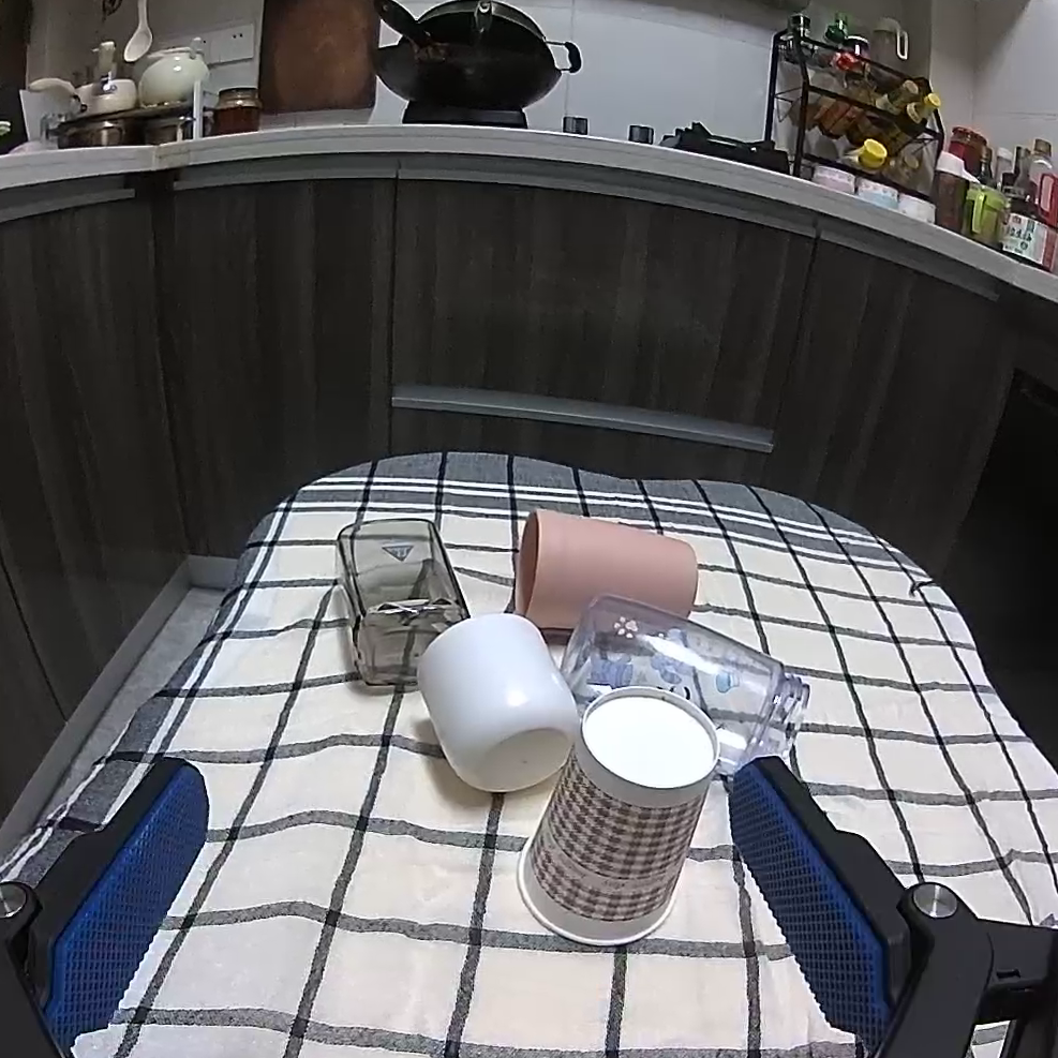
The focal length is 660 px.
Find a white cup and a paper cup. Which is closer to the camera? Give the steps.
White cup: pixel (503, 711), depth ≈ 27.9 cm
Paper cup: pixel (604, 861), depth ≈ 21.9 cm
Compare the depths: 21.9 < 27.9
Closer: paper cup
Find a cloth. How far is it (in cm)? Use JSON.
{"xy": [347, 1040], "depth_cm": 19.6}
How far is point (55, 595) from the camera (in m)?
0.747
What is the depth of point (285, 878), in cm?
25.6
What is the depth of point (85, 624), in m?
0.827
